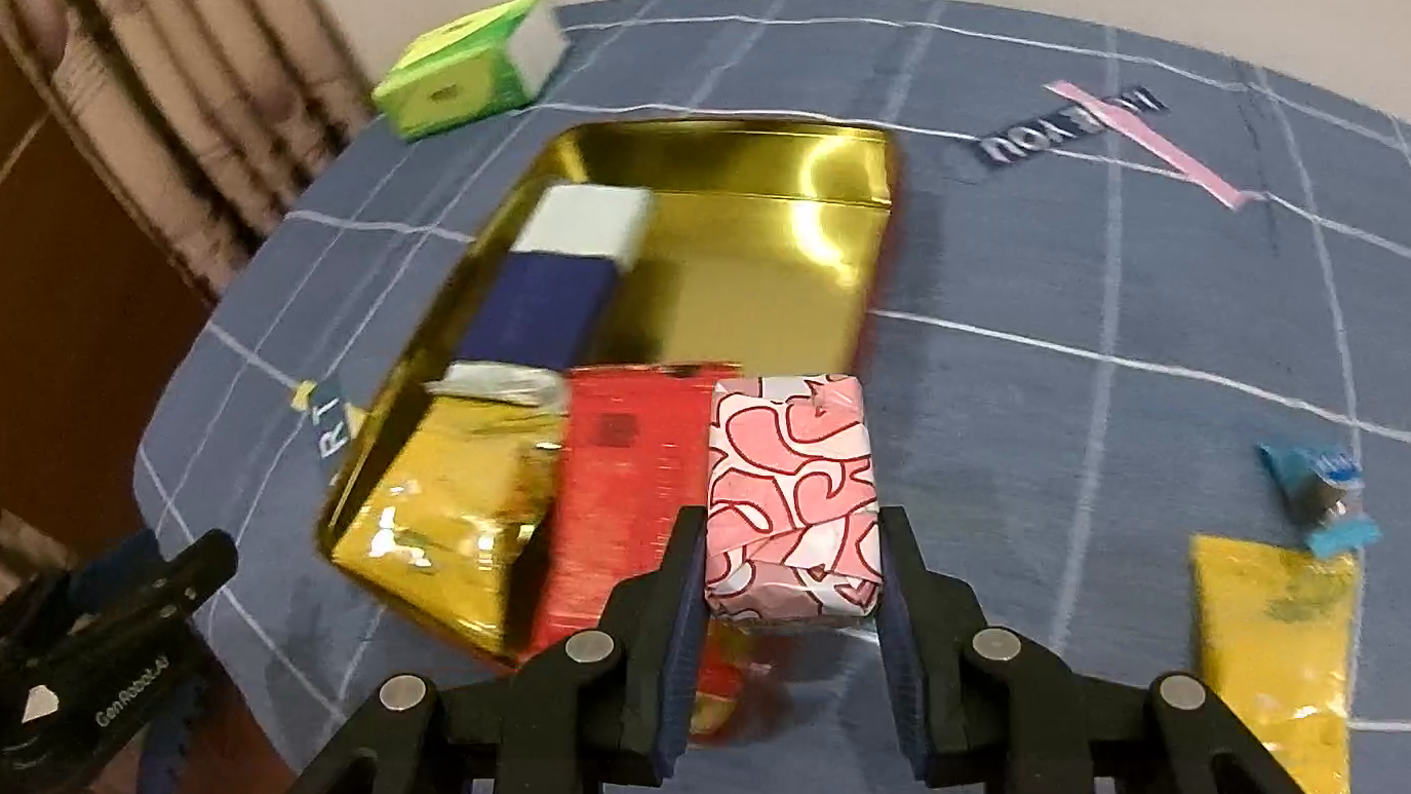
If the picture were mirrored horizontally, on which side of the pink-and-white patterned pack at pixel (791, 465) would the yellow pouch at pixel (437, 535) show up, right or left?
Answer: right
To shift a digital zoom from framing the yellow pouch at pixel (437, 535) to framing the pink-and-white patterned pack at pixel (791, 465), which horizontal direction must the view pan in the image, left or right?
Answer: right
